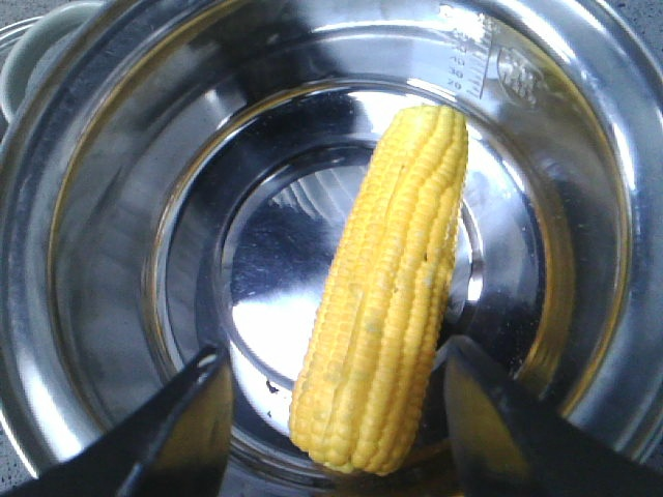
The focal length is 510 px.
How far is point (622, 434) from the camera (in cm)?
13.6
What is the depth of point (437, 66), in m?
0.224
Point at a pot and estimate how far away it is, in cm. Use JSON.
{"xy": [184, 163], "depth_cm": 25.1}
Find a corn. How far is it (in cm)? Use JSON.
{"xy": [363, 382], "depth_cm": 18.1}
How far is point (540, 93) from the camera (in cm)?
19.1
